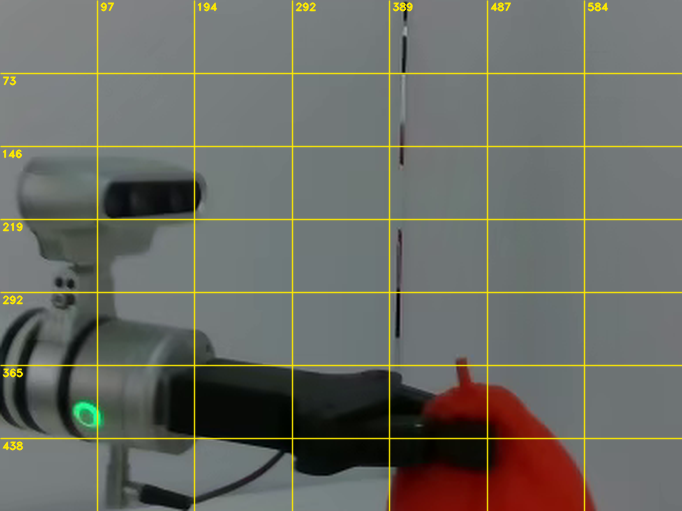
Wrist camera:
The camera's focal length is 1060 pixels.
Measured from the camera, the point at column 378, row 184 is 40.2 inches away.
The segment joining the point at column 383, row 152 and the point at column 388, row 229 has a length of 3.0 inches.
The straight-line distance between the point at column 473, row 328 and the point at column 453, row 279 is 2.1 inches.
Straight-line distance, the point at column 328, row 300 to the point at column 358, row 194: 4.1 inches.
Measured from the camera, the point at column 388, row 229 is 40.5 inches away.
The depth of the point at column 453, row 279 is 37.2 inches.
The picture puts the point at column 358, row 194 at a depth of 39.9 inches.
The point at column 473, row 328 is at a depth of 36.1 inches.
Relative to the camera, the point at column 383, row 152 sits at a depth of 40.1 inches.
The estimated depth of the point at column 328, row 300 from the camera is 39.9 inches.
